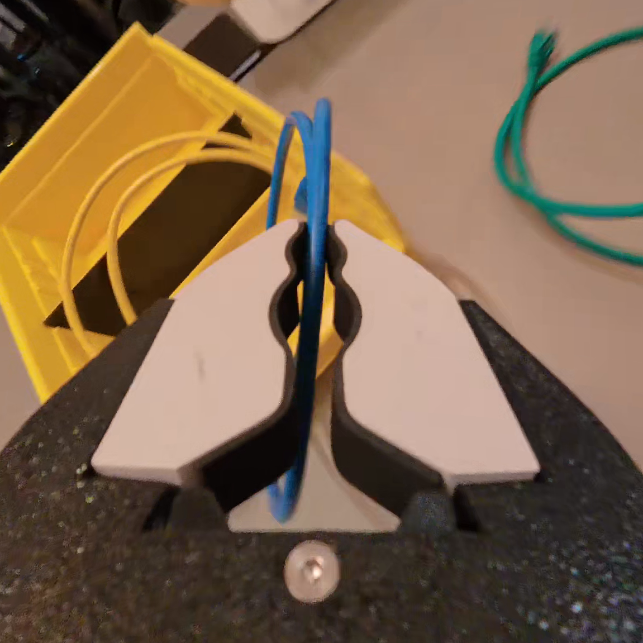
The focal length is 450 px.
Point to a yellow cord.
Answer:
[71, 252]

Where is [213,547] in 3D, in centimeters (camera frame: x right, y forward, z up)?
(-1.2, 5.5, -2.5)

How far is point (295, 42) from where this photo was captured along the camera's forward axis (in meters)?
0.405

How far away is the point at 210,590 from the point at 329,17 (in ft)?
1.541

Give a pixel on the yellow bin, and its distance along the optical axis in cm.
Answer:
(52,185), 37.5 cm

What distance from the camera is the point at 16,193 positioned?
36.2cm

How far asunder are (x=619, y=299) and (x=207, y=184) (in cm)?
27.4

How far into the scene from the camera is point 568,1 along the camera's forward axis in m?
0.303

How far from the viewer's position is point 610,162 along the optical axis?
268 mm

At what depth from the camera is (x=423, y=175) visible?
1.040ft

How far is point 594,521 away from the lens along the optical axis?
2.43 inches

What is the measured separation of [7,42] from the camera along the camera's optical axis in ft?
7.026

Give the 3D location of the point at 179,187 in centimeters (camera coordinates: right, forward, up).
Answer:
(-10.1, 30.9, 9.7)

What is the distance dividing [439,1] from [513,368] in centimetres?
39.3

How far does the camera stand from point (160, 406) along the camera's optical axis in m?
0.074

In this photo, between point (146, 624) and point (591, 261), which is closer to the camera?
point (146, 624)

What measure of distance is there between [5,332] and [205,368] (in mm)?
485

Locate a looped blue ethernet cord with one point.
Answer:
[316, 248]
